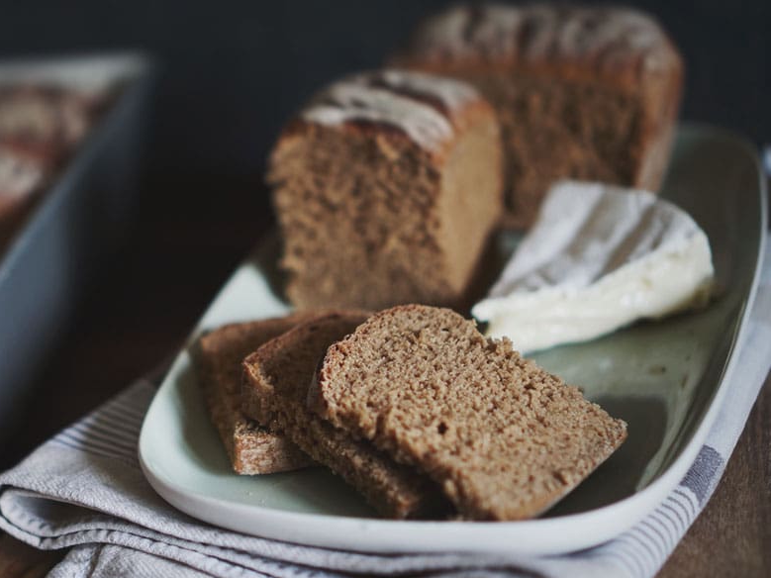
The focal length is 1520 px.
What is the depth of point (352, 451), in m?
0.483
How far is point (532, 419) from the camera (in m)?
0.488
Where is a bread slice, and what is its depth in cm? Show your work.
Pixel: (464, 412)
Edges: (328, 351), (594, 466)
Span in the image = sqrt((594 - 328)^2 + (466 - 351)^2) = 290 px
Physical span ≈ 9.3 cm
Distance = focal length * physical span / span in the image = 1520 * 9.3 / 290 = 48.7 cm
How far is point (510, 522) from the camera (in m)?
0.448
